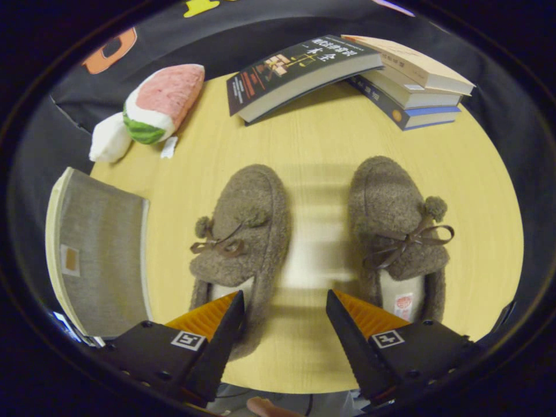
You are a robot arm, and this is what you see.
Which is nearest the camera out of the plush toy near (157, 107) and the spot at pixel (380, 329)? spot at pixel (380, 329)
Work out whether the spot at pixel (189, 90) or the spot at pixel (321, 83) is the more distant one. spot at pixel (189, 90)
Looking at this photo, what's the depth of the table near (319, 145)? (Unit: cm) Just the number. 24.3
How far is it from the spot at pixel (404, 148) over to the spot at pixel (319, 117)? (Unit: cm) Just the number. 14.2
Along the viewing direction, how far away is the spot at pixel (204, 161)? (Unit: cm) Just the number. 27.9
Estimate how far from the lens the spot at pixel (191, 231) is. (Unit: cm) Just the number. 23.6
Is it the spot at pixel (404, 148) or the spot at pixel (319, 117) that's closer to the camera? spot at pixel (404, 148)
